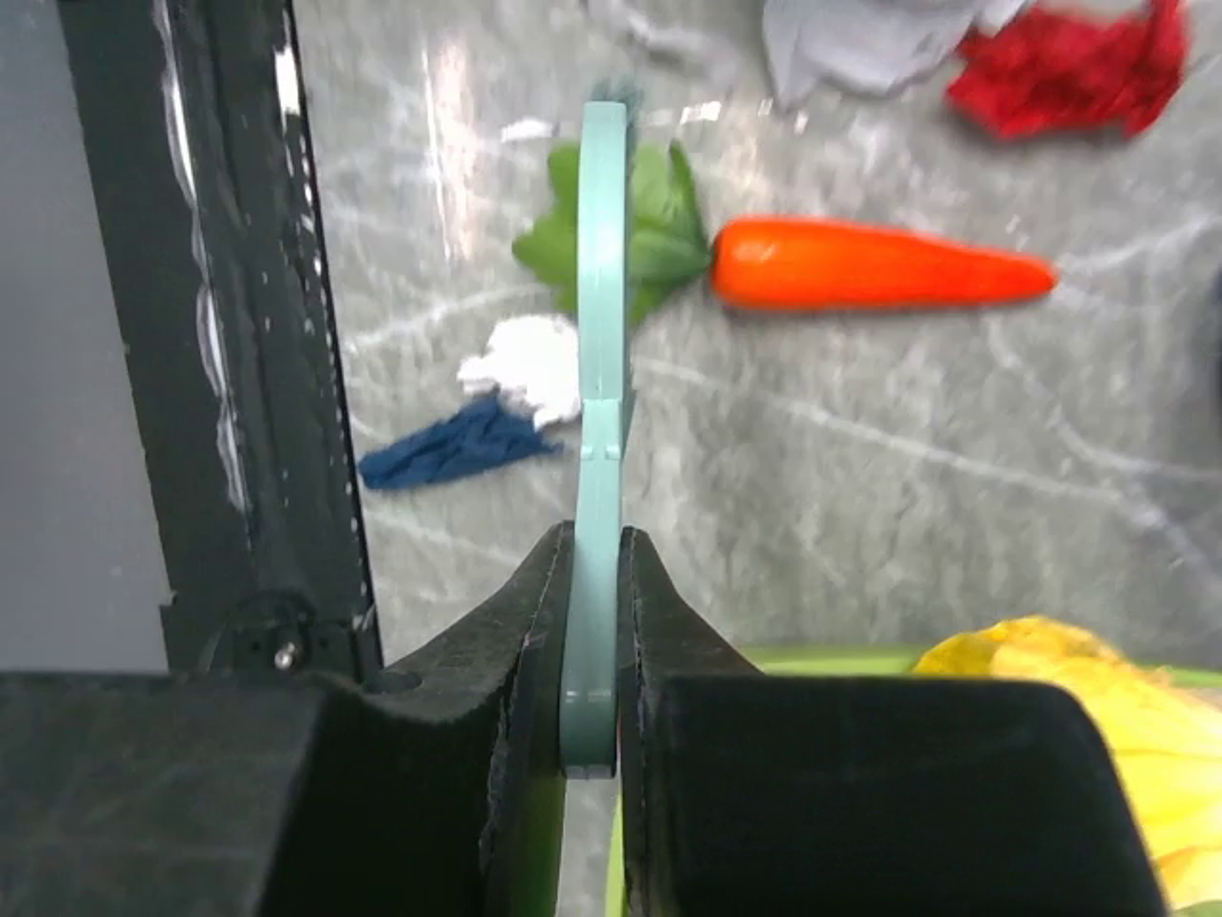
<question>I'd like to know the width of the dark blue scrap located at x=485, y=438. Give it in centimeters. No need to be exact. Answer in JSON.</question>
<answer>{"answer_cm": 3}</answer>
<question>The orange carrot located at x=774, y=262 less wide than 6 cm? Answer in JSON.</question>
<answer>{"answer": true}</answer>
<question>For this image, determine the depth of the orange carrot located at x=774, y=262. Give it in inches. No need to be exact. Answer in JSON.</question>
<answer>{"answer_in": 14}</answer>
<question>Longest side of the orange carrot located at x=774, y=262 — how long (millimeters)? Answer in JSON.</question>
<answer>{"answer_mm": 174}</answer>
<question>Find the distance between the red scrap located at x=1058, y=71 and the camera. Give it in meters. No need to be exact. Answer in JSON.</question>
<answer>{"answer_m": 0.34}</answer>
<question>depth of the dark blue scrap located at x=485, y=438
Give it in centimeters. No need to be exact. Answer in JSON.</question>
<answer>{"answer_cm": 40}</answer>
